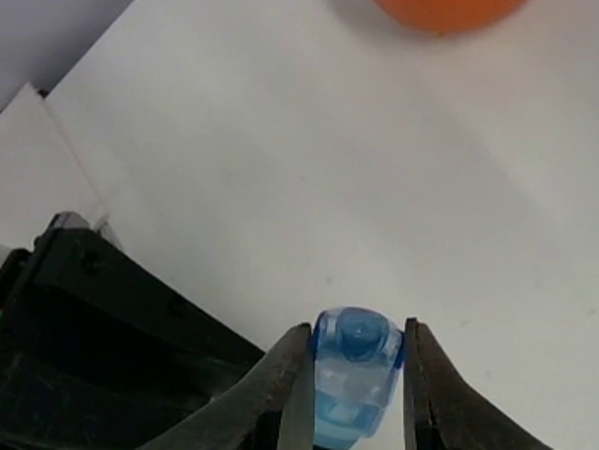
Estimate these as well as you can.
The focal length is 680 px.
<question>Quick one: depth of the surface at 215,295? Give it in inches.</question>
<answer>It's about 20.9 in away.</answer>
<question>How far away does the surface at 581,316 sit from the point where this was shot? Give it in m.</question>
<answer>Close to 0.395 m.</answer>
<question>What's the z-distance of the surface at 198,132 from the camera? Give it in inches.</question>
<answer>Estimated at 22.5 in.</answer>
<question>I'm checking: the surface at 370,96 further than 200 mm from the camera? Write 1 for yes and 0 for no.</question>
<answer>1</answer>
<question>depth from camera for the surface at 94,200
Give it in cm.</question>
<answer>About 60.6 cm from the camera.</answer>
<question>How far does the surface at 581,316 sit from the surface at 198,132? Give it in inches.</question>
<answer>About 13.2 in, straight-line.</answer>
